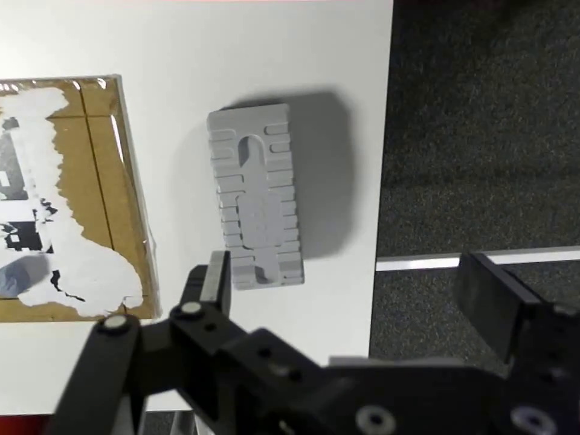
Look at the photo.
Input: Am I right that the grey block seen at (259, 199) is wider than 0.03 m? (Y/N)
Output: Y.
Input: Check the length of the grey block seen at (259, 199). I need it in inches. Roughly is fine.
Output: About 5 in.
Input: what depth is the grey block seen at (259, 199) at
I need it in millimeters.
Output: About 279 mm.
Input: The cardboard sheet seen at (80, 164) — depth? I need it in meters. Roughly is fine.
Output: About 0.33 m.
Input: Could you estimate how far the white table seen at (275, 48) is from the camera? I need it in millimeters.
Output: About 294 mm.
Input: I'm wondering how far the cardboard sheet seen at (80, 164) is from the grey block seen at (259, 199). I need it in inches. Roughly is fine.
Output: About 6 in.
